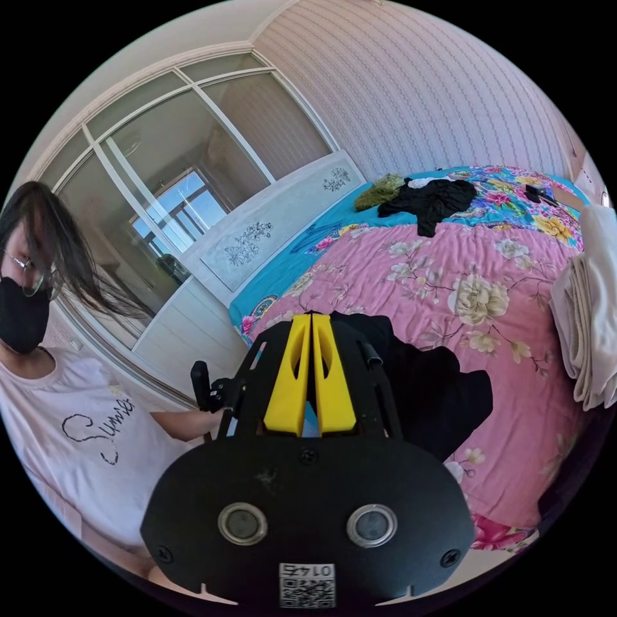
> Camera distance of the surface at (170, 306) in cm? Digits only.
112.5
> Find the depth of the surface at (238, 310). [cm] Digits only.
108.6
> What's the depth to the surface at (472, 339) in cm? Digits only.
29.7
> farther from camera: the surface at (461, 290) than the surface at (376, 214)? True or false?
false
> Which is the more distant of the surface at (360, 191) and the surface at (258, 197)?
surface at (360, 191)
